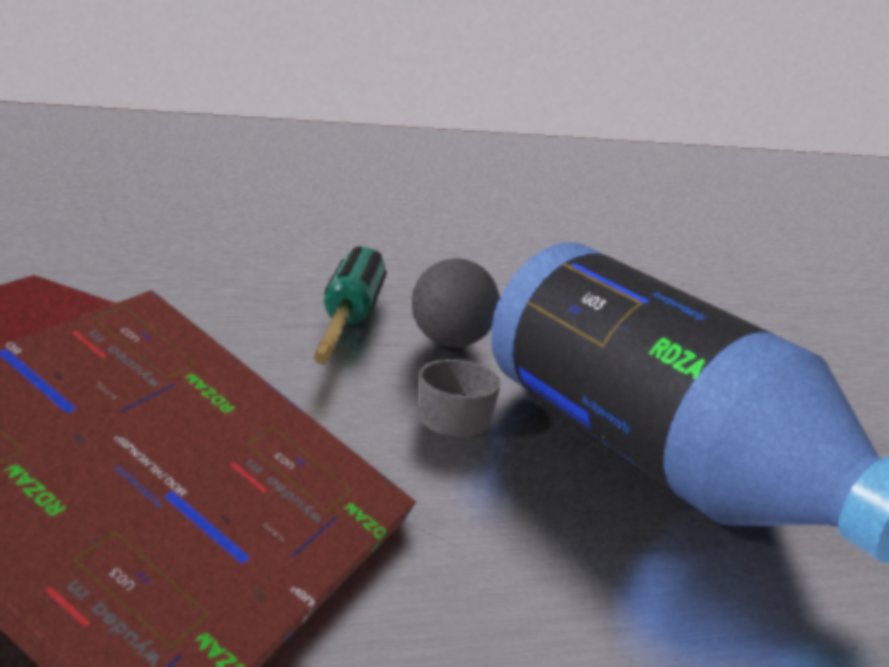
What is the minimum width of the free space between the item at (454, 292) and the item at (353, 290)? about 2.0 centimetres
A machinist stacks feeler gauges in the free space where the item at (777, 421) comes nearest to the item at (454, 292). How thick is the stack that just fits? about 3.0 centimetres
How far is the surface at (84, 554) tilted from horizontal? about 22°
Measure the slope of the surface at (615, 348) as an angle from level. about 59°
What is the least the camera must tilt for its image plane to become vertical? about 24°
